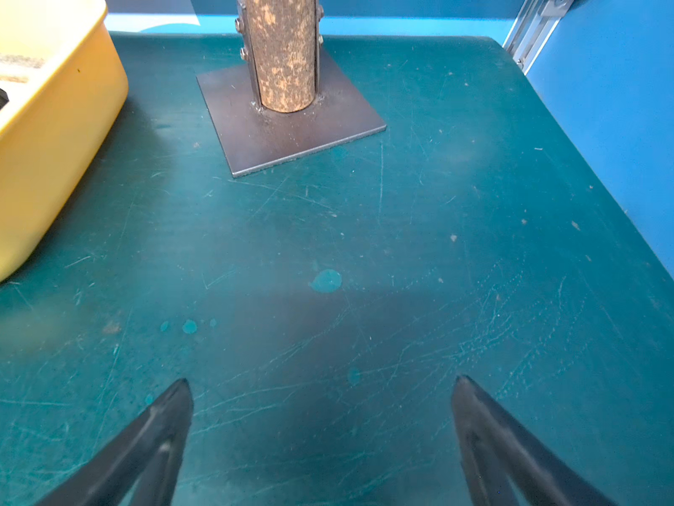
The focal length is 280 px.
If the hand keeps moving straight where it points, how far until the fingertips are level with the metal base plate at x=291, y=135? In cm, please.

Approx. 20.9 cm

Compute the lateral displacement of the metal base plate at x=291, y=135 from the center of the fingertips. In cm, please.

2.8 cm left

